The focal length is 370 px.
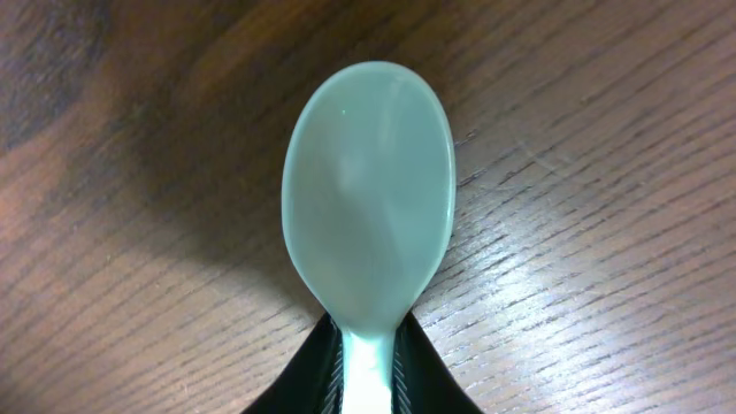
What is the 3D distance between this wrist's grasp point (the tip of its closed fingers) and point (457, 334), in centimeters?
2.4

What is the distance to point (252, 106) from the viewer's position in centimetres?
7.0

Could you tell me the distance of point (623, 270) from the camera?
8.6 centimetres

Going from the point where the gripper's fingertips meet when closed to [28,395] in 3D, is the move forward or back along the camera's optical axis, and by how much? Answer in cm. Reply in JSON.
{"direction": "forward", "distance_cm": 1.7}

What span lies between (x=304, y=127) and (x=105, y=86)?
0.124 feet

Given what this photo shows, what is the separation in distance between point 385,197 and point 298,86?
0.03 meters

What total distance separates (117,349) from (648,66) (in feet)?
0.46

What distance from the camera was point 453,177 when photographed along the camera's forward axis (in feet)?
0.24

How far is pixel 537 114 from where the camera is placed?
0.07 metres

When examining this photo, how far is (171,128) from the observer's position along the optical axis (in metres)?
0.07

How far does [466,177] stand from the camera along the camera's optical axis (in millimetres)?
76

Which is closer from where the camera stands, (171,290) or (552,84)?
(552,84)

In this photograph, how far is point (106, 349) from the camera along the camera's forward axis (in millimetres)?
102

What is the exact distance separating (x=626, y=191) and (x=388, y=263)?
0.170 ft

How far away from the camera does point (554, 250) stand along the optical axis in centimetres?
8.4

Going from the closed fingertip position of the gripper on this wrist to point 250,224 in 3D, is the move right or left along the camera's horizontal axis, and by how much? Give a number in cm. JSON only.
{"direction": "left", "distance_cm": 2.5}

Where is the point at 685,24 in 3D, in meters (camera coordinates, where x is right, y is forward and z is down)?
(0.054, 0.062, -0.030)

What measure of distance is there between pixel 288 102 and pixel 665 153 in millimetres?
74

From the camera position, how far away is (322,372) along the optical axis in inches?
2.78

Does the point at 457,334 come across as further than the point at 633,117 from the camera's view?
Yes

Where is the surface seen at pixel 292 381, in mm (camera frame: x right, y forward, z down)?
(-13, 65, 31)

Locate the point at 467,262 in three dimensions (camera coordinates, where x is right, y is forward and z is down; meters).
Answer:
(0.024, 0.086, 0.013)

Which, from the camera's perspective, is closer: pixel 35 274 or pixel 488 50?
pixel 488 50

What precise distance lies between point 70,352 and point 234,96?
0.09m

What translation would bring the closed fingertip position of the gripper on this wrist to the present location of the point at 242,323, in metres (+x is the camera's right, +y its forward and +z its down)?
(-0.032, 0.002, -0.004)
